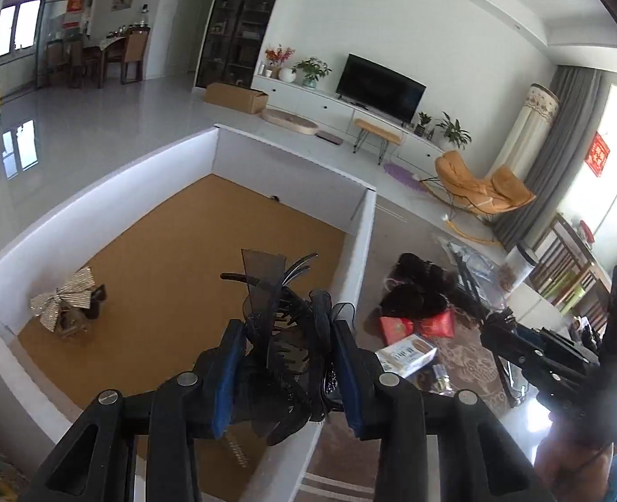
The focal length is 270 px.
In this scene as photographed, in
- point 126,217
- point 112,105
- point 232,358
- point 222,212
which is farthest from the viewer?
point 112,105

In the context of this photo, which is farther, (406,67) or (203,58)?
(203,58)

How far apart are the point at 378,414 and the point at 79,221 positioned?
33.0cm

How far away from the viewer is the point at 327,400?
0.326 ft

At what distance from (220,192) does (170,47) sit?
4399 millimetres

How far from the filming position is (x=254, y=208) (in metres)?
0.463

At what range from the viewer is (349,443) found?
0.231m

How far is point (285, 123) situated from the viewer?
8.137 feet

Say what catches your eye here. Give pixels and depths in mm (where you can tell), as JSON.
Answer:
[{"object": "black hair clip", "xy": [283, 331]}, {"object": "white box", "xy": [115, 181], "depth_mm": 260}]

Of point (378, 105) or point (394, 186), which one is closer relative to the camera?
point (394, 186)

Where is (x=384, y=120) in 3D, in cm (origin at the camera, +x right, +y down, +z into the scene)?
(80.3, -133.2, 250.4)

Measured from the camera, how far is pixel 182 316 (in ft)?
0.902

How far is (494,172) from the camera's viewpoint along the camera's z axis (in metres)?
2.100

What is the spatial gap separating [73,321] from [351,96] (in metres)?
3.051

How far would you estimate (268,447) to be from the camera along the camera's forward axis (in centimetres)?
20.2

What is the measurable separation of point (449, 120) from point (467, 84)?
0.492 m

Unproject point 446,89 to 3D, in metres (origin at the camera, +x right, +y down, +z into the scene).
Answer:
(1.494, -1.701, 2.239)

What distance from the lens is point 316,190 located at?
0.462 meters
